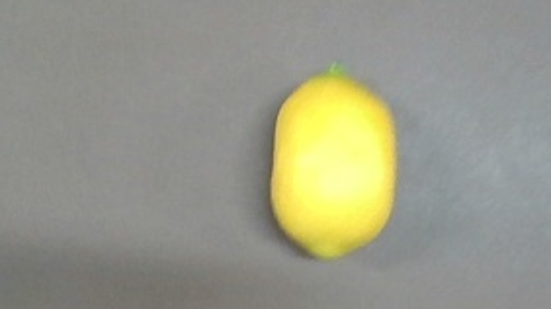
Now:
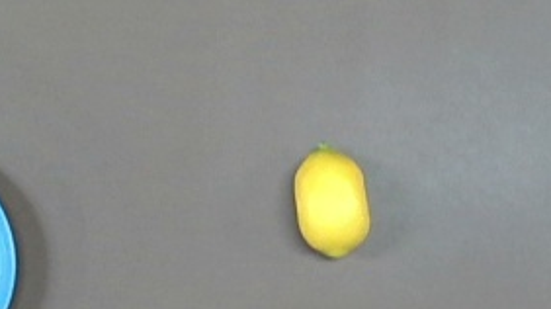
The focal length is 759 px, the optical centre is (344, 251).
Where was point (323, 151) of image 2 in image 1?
[335, 77]
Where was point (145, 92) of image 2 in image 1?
out of view
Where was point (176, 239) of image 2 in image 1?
[63, 176]
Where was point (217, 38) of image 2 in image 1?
out of view
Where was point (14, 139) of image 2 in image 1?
out of view
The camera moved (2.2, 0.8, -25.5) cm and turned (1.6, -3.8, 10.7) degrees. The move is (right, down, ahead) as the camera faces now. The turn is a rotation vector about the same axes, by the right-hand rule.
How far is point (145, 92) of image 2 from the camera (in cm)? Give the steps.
Match in image 1: out of view, so can't triangulate
Estimated depth: about 65.0 cm
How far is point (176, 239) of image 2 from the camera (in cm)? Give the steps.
Match in image 1: (63, 176)
Lens distortion: small
Corrected for the turn = (63, 176) rotated by (-1.6, 3.8, -10.7) degrees = (112, 246)
Disparity in x = 112 - 176 = -64 px
Pixels from centre = 112 - 344 = -232 px
Depth = (focal length * move right - pixels from centre * move ahead) / disparity = (759 * 2.2 - (-232) * (-25.5)) / (-64) = (1669.8 - 5916) / (-64) = -4246.2 / (-64) = 66.3 cm
